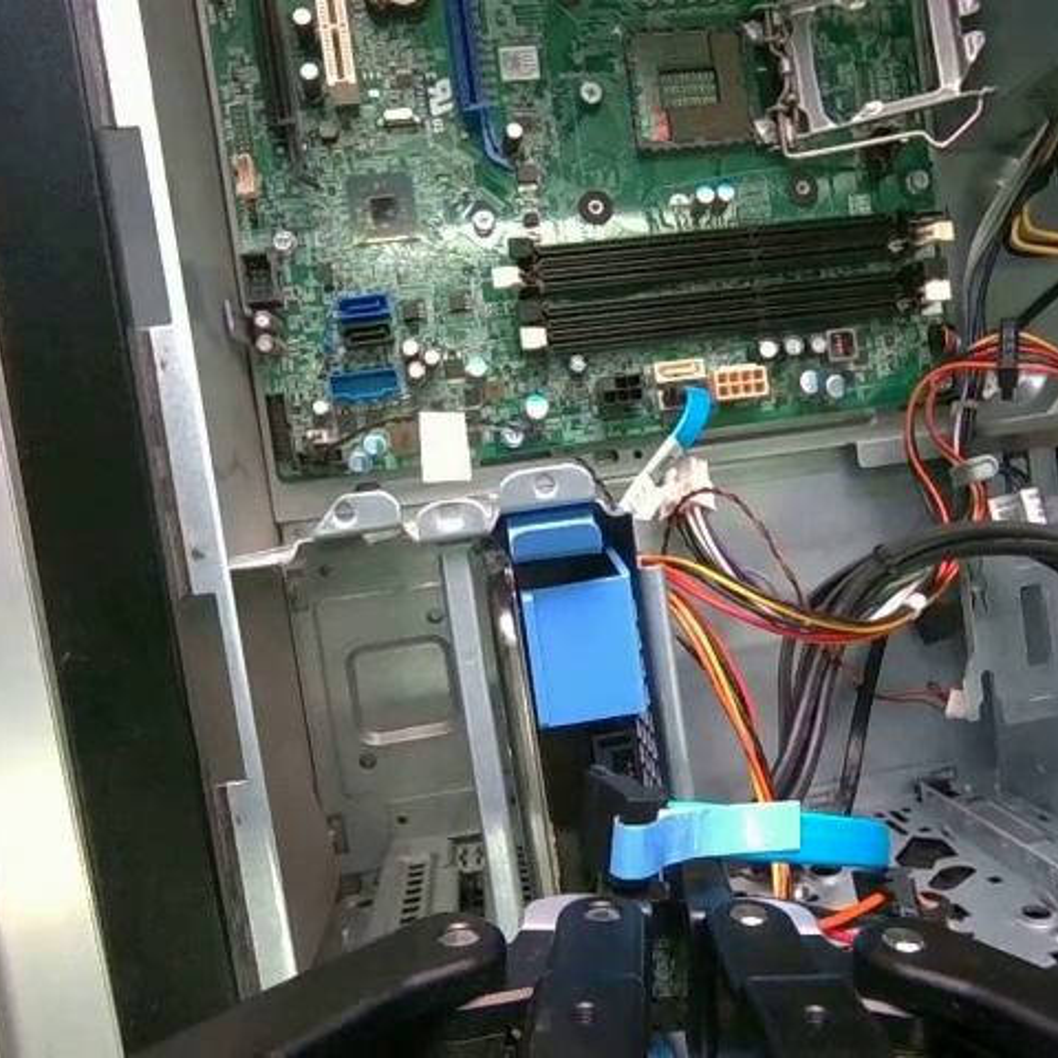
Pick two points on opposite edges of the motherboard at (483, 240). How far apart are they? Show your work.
Physical span ≈ 24.1 cm
Endpoints: (239, 240), (935, 240)
Span in pixels = 935 − 239 = 696 px
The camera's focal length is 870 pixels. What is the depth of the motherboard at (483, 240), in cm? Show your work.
Distance = focal length × physical span ÷ span in pixels = 870 × 24.1 ÷ 696 = 30.1 cm
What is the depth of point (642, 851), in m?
0.143
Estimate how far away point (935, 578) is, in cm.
29.1
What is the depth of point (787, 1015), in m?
0.088
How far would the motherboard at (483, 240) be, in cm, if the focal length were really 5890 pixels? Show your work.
Distance = focal length × physical span ÷ span in pixels = 5890 × 24.1 ÷ 696 = 203.9 cm
